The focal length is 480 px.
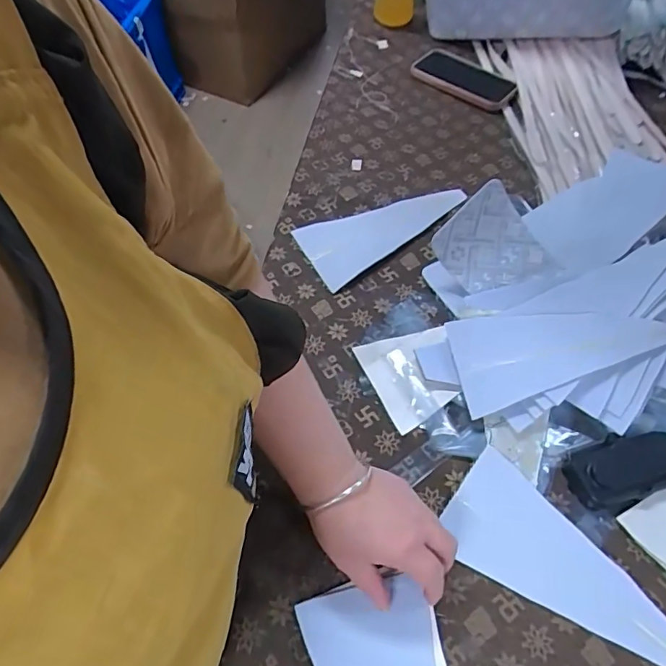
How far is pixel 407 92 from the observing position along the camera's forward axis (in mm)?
774

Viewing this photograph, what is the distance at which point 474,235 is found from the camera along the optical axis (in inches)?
21.88

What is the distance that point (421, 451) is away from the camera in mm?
479

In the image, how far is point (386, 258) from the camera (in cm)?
59.6

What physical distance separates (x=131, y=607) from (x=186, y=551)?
0.077 feet

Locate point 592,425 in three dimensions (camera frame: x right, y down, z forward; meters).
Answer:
(0.254, 0.091, 0.475)

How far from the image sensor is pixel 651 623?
0.401m

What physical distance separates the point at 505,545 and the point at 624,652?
0.114 m

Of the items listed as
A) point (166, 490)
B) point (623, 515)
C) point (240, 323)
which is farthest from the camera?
point (623, 515)

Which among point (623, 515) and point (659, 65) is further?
point (659, 65)

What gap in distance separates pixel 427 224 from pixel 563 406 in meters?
0.274

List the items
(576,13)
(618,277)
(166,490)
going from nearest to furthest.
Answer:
(166,490) → (618,277) → (576,13)

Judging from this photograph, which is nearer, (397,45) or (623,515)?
(623,515)

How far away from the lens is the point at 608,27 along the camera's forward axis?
0.792 m

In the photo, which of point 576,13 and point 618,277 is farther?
point 576,13

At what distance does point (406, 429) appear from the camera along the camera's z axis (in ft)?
1.605

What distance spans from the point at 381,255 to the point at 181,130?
1.214ft

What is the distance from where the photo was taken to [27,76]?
0.505 ft

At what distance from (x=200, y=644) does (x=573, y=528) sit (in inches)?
14.52

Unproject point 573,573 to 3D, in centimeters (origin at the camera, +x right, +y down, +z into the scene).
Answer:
(20.9, 21.0, 42.1)

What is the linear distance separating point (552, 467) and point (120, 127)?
0.456 metres

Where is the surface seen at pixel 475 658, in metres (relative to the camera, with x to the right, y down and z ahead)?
(0.115, 0.262, 0.390)

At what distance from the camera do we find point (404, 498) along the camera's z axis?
1.260 feet
